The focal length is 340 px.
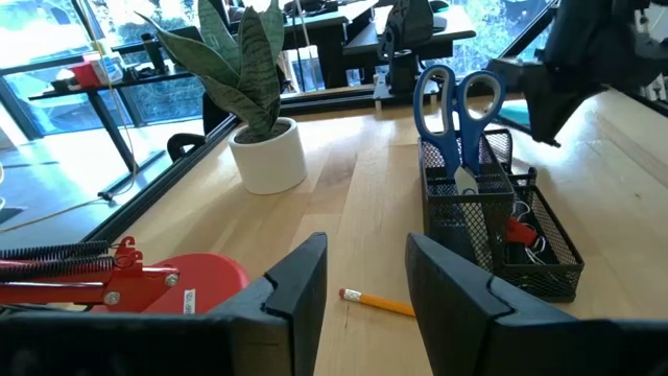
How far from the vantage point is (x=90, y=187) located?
2.638 m

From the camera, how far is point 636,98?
0.524m

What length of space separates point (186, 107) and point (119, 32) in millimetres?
811

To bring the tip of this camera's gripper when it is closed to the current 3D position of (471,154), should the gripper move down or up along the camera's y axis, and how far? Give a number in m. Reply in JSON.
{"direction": "up", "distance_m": 0.050}

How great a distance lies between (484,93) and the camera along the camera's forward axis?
0.633m

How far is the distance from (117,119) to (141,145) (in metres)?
0.583

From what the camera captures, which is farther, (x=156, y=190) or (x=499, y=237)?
(x=156, y=190)

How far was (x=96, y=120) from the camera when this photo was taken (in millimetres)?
3461

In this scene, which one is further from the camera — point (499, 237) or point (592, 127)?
point (592, 127)

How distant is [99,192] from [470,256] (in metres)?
2.948

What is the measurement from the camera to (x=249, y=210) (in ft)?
1.417

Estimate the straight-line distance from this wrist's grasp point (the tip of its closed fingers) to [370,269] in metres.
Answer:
0.209

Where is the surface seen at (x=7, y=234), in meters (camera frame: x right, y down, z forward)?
(-2.220, 0.288, 2.261)

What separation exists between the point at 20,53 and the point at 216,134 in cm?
394.2

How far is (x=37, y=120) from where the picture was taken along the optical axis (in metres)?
3.521

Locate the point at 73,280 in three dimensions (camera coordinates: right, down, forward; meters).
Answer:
(-0.164, 0.055, 0.209)

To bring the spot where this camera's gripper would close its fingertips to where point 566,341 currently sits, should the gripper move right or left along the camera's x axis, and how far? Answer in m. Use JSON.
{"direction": "right", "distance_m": 0.019}

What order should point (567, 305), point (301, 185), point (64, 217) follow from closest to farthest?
point (567, 305) < point (301, 185) < point (64, 217)

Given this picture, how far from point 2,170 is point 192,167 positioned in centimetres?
403.2

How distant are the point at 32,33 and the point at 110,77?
2099mm

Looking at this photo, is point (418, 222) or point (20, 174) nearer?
point (418, 222)

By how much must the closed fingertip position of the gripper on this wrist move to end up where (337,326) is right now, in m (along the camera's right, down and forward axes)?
(-0.009, 0.086, 0.154)

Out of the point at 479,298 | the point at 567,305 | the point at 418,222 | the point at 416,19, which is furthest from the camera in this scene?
the point at 416,19

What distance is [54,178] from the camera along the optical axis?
291.8 cm

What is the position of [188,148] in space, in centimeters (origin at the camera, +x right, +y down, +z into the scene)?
(-28.0, -8.1, 63.6)

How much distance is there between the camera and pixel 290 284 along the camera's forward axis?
7.0 cm

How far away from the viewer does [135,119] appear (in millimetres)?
3415
